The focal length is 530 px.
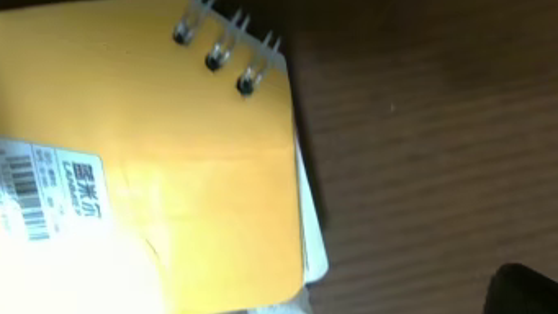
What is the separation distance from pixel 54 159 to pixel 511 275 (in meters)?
0.090

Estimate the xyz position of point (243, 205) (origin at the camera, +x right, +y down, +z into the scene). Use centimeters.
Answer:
(-0.8, 1.1, 12.3)

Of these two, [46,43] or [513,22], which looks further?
[513,22]

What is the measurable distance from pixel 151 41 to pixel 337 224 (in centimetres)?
7.4

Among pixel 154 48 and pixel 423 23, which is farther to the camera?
pixel 423 23

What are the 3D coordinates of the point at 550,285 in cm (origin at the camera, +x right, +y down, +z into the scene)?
(4.1, 1.9, 8.7)

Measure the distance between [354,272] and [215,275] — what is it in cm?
4.8

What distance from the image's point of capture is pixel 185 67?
110 millimetres

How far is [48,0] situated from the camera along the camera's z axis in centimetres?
11.6

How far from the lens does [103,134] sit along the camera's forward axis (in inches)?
4.36

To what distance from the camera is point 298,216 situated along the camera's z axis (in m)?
0.127

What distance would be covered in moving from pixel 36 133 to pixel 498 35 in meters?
0.113

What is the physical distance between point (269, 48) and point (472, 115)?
2.41 inches

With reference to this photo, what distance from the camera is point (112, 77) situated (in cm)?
10.8

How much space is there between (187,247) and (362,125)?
0.055 metres

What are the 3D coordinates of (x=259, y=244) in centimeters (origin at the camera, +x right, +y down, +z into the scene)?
(-0.5, 2.0, 12.7)

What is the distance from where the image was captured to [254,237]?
126 mm

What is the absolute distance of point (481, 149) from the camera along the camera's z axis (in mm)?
149

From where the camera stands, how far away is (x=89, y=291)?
4.83 inches

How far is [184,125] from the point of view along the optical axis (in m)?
0.114
